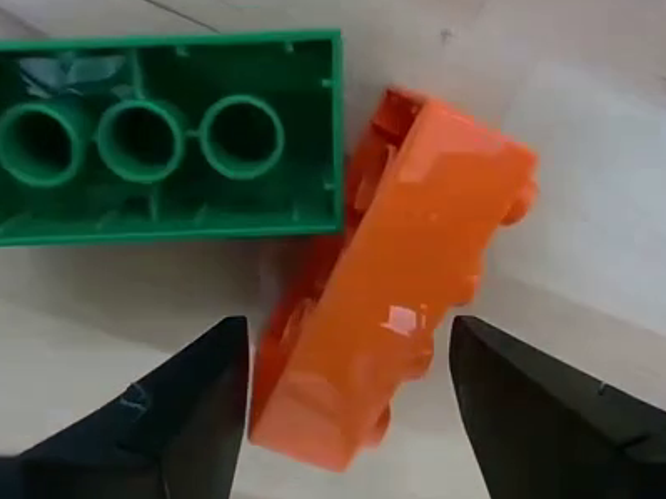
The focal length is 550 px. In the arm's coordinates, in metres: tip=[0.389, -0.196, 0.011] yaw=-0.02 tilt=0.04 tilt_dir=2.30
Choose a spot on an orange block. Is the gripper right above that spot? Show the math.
Orange block: pixel (441, 186)
Where the gripper would land: (364, 343)
Gap right in the picture ≈ 0.010 m
Gap up in the picture ≈ 0.034 m
Picture right, in the arm's axes = (cos(yaw), sin(yaw)) = (cos(-0.02), sin(-0.02)) = (1.000, -0.020)
Picture up, in the arm's axes = (-sin(yaw), cos(yaw)) = (0.020, 1.000)
Move = gap right × picture right + gap up × picture up = 0.010 × (1.000, -0.020) + 0.034 × (0.020, 1.000) = (0.011, 0.034) m
Target = tip + move = (0.389, -0.196) + (0.011, 0.034) = (0.400, -0.162) m
Distance to move = √(0.011² + 0.034²) = 0.036 m
Lined up (within 0.02 m)? 0.036 ≥ 0.02, so no
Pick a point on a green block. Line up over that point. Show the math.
Green block: pixel (131, 137)
Where the gripper would land: (364, 343)
Gap right in the picture ≈ -0.044 m
Gap up in the picture ≈ 0.040 m
Picture right, in the arm's axes = (cos(yaw), sin(yaw)) = (cos(-0.02), sin(-0.02)) = (1.000, -0.020)
Picture up, in the arm's axes = (-sin(yaw), cos(yaw)) = (0.020, 1.000)
Move = gap right × picture right + gap up × picture up = -0.044 × (1.000, -0.020) + 0.040 × (0.020, 1.000) = (-0.043, 0.041) m
Target = tip + move = (0.389, -0.196) + (-0.043, 0.041) = (0.346, -0.155) m
Distance to move = √((-0.043)² + 0.041²) = 0.059 m
Already lined up (within 0.02 m)? 0.059 ≥ 0.02, so no
